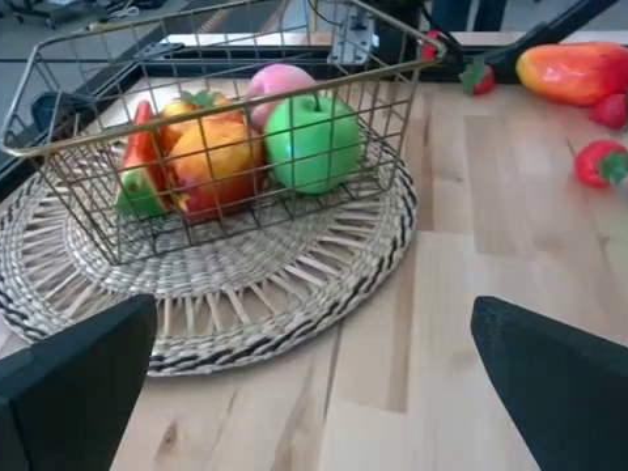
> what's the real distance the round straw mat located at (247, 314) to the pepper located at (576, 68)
421 mm
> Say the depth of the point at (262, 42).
679 mm
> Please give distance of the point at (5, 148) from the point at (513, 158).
412 mm
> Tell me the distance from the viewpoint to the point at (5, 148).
218 mm
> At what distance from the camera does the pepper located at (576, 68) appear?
458 mm
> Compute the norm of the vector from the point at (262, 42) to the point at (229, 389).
586 mm
